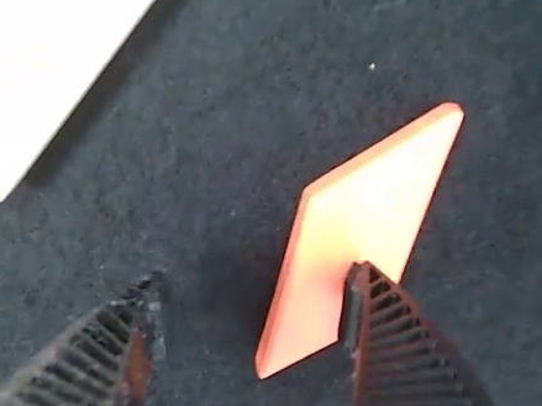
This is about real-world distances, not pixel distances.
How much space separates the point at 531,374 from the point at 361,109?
0.089m

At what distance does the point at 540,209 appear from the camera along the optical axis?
5.42 inches

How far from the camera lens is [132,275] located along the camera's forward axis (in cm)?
13.1

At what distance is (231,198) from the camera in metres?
0.126

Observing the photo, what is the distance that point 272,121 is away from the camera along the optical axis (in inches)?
4.77

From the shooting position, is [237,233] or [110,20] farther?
[237,233]

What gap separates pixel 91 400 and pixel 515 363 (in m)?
0.114

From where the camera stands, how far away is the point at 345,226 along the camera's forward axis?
129 millimetres

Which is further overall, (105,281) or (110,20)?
(105,281)

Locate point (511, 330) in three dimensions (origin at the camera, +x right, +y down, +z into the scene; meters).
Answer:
(0.061, 0.033, 0.150)

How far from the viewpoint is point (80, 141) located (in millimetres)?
118

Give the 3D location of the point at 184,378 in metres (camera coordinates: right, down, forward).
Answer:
(-0.022, 0.046, 0.144)

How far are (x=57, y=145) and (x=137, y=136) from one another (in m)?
0.017

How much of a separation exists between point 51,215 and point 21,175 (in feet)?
0.043

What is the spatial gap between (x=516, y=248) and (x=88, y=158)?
4.04 inches

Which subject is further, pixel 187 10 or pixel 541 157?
pixel 541 157

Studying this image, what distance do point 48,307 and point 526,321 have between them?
4.70 inches

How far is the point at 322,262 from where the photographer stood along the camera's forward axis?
13.1cm

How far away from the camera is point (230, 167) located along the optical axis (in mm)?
124

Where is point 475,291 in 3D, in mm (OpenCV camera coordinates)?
(50, 22, 144)

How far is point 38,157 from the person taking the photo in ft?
0.386
